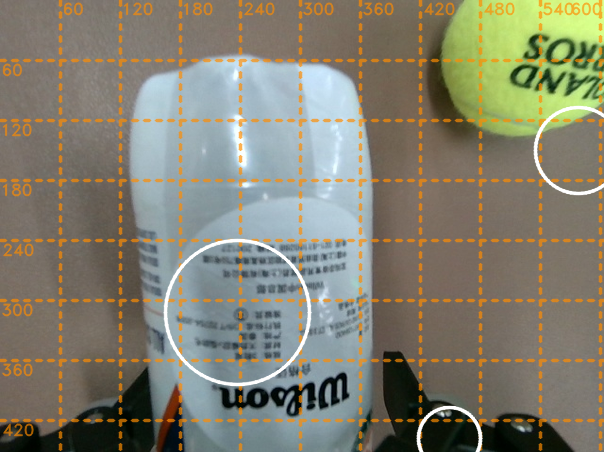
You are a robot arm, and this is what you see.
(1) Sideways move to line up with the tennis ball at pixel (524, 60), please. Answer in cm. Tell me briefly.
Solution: From here, 9 cm to the right.
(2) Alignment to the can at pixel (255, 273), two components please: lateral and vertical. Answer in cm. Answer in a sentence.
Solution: Shift 0 cm to the left and 6 cm up.
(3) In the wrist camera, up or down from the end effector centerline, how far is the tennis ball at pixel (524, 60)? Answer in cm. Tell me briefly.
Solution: Just 12 cm up.
